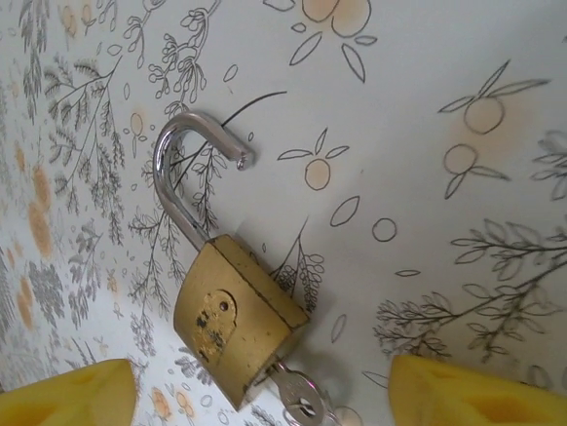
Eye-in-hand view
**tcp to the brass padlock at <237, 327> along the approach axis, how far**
approx. 21 mm

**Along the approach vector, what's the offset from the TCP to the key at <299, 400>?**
approx. 13 mm

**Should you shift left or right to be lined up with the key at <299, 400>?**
right

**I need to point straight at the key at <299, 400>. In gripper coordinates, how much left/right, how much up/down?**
right by 11 mm; down by 23 mm

